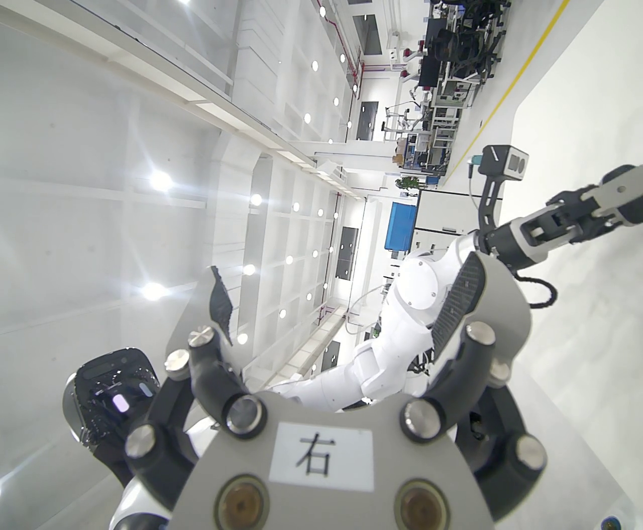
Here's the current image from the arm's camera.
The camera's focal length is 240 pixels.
How long is it, the white paper label at 311,455? I need it in metres. Number only.
=> 0.023
Say the depth of the white paper label at 311,455. I need it in metres. Number only.
=> 0.052
